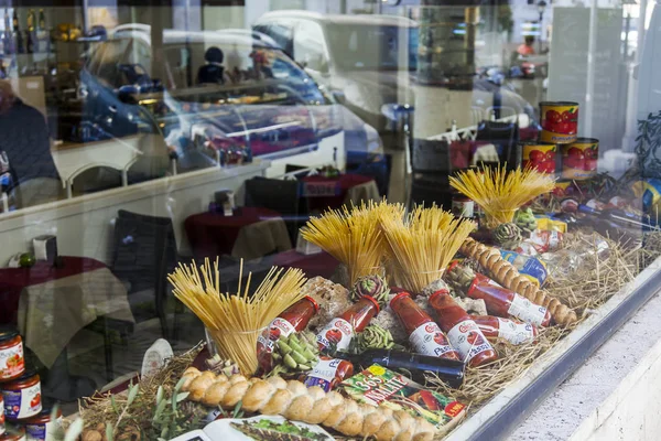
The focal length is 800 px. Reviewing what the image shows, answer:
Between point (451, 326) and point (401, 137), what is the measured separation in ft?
23.8

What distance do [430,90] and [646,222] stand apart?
6.20 metres

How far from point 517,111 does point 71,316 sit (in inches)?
184

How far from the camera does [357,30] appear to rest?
9586 millimetres

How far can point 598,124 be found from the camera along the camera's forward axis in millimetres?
3281

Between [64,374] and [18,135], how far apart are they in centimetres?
234

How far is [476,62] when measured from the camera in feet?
30.6

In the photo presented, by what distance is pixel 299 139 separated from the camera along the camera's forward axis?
7504 millimetres

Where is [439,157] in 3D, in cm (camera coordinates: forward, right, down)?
(618, 84, -49)

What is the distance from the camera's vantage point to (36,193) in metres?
5.19

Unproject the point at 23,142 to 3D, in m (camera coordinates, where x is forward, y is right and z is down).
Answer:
(5.34, -2.04, -0.52)

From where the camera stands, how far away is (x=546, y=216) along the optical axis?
246 centimetres

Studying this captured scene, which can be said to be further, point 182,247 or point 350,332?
point 182,247

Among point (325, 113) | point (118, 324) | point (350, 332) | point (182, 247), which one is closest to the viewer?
point (350, 332)

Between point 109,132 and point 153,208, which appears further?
point 109,132

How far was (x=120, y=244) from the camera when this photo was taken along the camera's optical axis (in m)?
4.93

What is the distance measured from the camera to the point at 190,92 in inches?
309

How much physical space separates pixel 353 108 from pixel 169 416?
776 cm

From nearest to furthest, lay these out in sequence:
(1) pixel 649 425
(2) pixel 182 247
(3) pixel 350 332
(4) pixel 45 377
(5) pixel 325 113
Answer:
(3) pixel 350 332
(1) pixel 649 425
(4) pixel 45 377
(2) pixel 182 247
(5) pixel 325 113

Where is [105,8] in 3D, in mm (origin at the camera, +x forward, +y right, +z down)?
(9727, -2730, -2570)

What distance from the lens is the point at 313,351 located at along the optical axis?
62.0 inches

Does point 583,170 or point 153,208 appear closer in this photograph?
point 583,170

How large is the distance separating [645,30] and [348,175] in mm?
3160
